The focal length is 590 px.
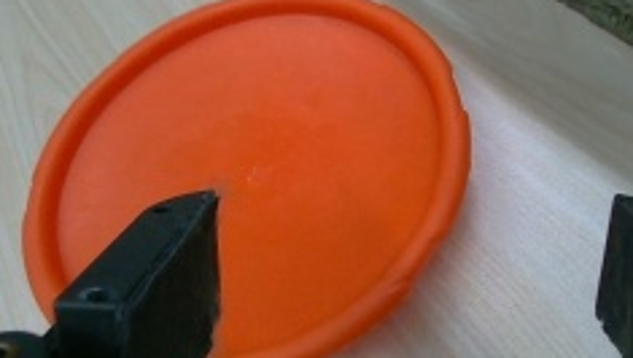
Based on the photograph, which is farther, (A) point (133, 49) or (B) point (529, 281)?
(A) point (133, 49)

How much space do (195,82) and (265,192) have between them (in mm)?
61

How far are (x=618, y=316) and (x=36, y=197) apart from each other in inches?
7.32

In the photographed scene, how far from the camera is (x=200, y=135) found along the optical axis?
8.67 inches

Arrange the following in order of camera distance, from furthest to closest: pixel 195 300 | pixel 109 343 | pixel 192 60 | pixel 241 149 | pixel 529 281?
pixel 192 60 → pixel 241 149 → pixel 529 281 → pixel 195 300 → pixel 109 343

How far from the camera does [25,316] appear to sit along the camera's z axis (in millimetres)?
212

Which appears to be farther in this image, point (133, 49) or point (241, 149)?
point (133, 49)

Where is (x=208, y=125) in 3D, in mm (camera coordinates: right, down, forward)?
(-40, -20, 222)

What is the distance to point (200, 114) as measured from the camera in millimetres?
225

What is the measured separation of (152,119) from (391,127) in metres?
0.095

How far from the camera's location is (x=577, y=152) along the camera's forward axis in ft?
0.596

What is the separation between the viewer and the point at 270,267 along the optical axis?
186 mm

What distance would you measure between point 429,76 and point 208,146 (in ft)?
0.275

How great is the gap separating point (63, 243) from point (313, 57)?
0.109 m

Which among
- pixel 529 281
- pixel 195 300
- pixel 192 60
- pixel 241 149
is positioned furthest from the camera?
pixel 192 60

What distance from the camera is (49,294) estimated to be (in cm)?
18.4

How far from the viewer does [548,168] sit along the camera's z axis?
0.597ft

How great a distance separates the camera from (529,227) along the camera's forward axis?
174mm

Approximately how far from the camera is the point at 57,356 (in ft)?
0.220

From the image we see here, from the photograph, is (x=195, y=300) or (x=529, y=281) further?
(x=529, y=281)

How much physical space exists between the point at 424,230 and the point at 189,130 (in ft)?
0.342

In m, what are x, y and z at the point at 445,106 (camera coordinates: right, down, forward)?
(0.040, -0.022, 0.177)

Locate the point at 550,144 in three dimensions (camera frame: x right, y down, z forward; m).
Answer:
(0.076, -0.011, 0.186)
